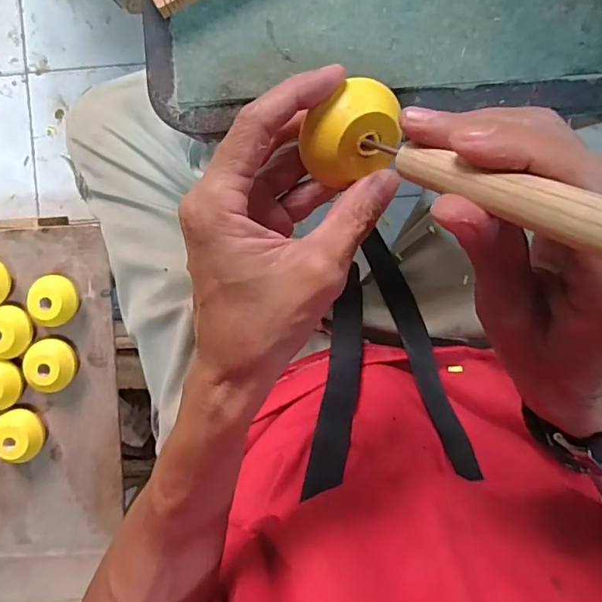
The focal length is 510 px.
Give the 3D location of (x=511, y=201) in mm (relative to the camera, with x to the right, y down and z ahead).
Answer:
(58, -29, 140)

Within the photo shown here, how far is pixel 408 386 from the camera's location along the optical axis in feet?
1.364

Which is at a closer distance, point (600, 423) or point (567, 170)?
point (567, 170)

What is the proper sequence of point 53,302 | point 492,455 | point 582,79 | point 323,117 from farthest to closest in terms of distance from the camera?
1. point 53,302
2. point 492,455
3. point 582,79
4. point 323,117

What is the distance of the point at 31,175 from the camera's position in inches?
38.09

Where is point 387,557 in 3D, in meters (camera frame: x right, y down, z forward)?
(0.041, 0.119, 0.270)

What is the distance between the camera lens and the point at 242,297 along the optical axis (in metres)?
0.201

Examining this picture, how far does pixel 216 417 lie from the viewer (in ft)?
0.725

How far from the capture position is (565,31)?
294mm

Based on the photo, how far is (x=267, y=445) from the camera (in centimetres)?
40.8

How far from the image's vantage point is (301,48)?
0.967ft

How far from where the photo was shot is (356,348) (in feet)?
1.385

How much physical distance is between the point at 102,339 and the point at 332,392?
0.253m

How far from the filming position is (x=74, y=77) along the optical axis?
0.931m

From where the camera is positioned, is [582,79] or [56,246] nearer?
[582,79]

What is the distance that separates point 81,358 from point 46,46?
737mm

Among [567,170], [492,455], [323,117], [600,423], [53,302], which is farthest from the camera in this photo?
[53,302]

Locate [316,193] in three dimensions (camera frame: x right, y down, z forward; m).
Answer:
(0.007, -0.054, 0.241)

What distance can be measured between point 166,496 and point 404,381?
8.93 inches

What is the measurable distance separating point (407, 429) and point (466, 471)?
0.047 meters

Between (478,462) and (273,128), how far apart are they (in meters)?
0.310

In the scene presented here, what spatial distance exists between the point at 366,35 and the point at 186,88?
0.387 feet
